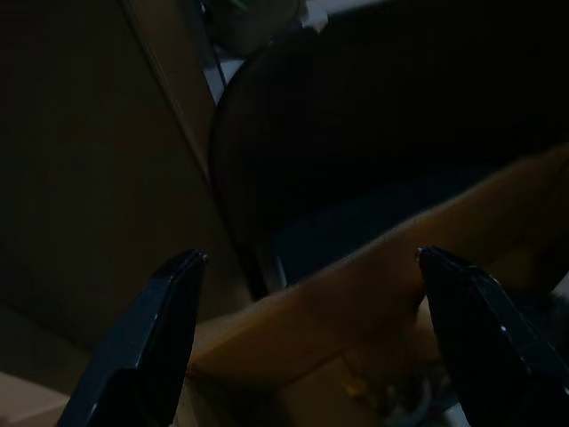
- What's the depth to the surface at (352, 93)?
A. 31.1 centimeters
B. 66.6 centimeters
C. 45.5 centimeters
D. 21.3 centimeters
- A
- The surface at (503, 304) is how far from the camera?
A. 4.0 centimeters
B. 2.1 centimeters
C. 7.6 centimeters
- C
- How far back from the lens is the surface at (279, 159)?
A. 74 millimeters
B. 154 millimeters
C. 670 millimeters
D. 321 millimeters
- D
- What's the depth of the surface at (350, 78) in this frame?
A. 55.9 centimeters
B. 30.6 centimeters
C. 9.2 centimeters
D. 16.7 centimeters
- B
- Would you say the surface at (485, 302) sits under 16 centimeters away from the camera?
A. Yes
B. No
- A
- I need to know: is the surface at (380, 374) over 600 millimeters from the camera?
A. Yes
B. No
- B
